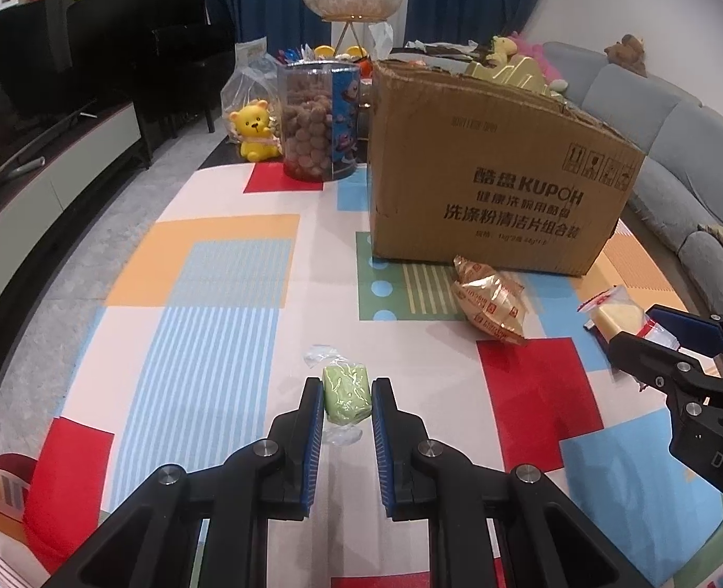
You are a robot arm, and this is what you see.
the green wrapped sweet located at [347, 393] depth estimate ... 116 mm.
far object the surface at [454, 222] vs the surface at [536, 104] ... The surface at [536, 104].
the surface at [454, 420] z distance from camera ... 184 mm.
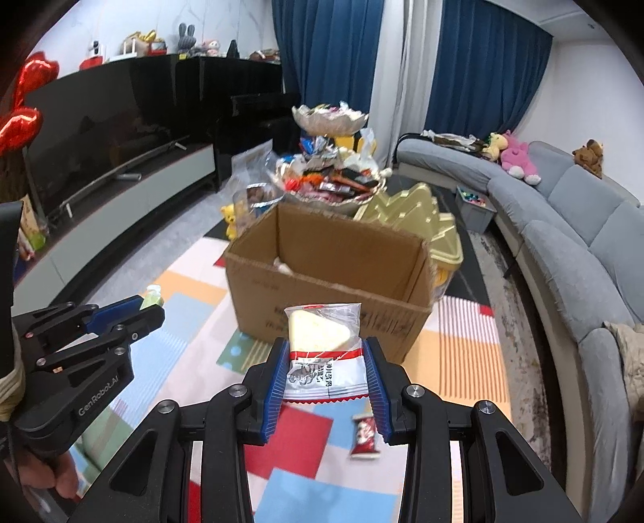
the surface at [251, 286] depth estimate ... 274 mm.
far object the surface at [252, 157] vs the surface at [505, 119] ... The surface at [505, 119].
the surface at [147, 215] z distance from camera ... 1114 mm.
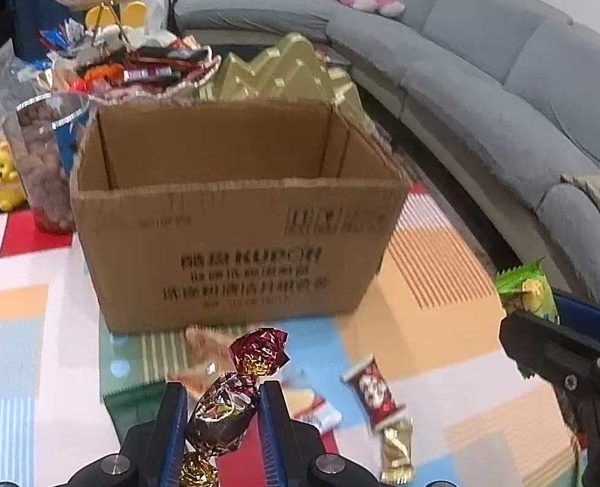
the surface at [443, 421] depth estimate ... 303 mm.
far object the surface at [6, 65] vs the foil-wrapped candy located at [223, 418] ... The surface at [6, 65].
the surface at [286, 158] z distance from camera ... 390 mm.
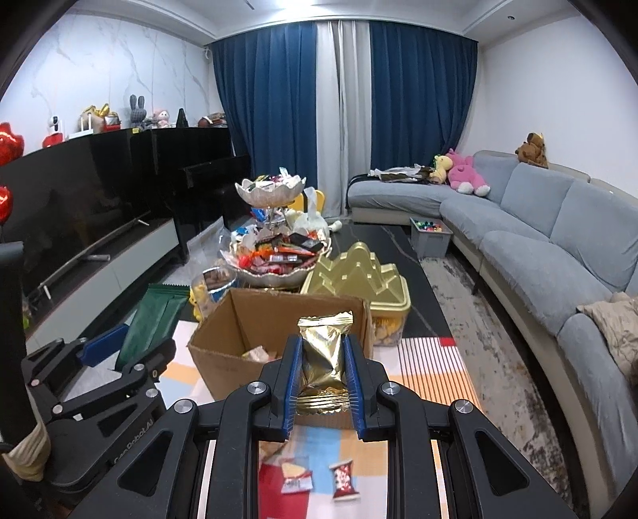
the gold foil snack located at [323, 351] depth estimate ... 113 mm.
far object the white-and-red packet located at [295, 481] vs the gold tin located at [358, 276] ... The gold tin.
the small red packet located at [344, 481] z distance from camera ... 234 mm.
